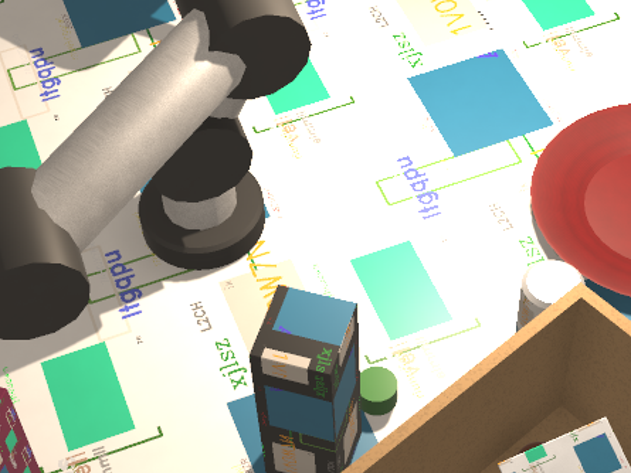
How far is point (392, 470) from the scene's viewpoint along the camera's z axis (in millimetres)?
1091

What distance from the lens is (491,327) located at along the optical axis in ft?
4.376

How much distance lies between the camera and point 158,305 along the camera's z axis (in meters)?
1.366

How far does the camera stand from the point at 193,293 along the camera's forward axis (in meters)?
1.373

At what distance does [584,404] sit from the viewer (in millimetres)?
1239

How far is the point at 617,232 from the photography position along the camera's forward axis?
54.82 inches

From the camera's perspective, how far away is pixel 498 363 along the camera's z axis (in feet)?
3.635

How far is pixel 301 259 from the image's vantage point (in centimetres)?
139.3
